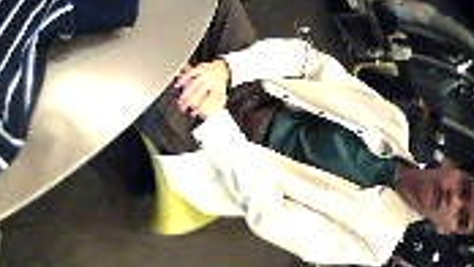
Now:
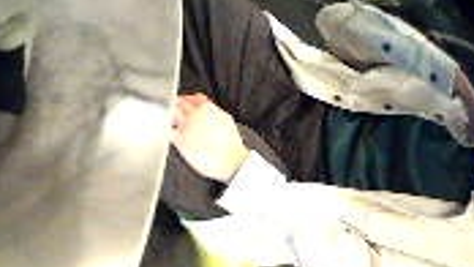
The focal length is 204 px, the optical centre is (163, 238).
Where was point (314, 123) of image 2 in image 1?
[267, 114]
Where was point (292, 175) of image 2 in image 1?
[246, 137]
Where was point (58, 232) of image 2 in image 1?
[138, 56]
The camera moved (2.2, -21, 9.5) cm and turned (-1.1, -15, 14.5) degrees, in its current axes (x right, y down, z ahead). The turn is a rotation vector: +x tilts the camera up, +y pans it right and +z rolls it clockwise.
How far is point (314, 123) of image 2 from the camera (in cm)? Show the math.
Match in image 1: (267, 114)
Lens distortion: too large to triangulate
Depth ~ 27.9 cm
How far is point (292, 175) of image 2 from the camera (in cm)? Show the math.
Match in image 1: (246, 137)
Lens distortion: too large to triangulate
Depth ~ 32.5 cm
